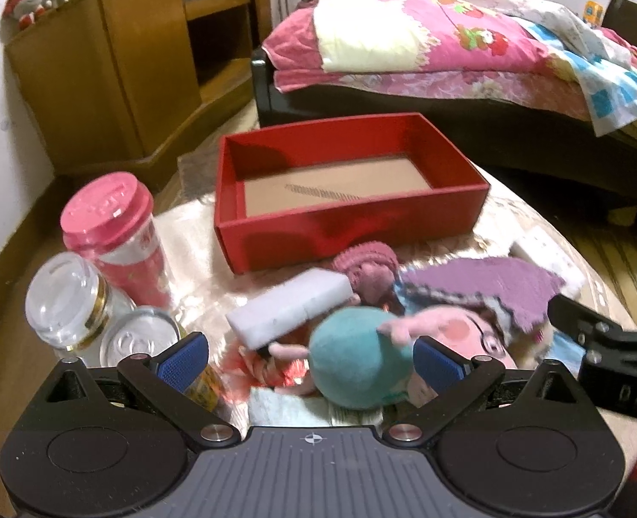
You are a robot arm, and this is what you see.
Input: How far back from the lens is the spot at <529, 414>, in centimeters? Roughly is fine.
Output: The camera sees the spot at <529, 414> at a depth of 6cm.
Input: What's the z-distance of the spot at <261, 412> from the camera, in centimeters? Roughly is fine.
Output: The spot at <261, 412> is at a depth of 20cm.
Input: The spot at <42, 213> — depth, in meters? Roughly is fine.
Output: Relative to the camera, the spot at <42, 213> sits at a depth of 0.74m.
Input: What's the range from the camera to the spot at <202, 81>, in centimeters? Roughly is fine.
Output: From where the picture was taken, the spot at <202, 81> is about 112cm away.
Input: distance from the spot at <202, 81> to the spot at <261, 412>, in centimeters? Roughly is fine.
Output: Measured in 3D, the distance from the spot at <202, 81> to the spot at <261, 412> is 133cm.
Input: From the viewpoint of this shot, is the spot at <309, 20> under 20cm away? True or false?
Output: false
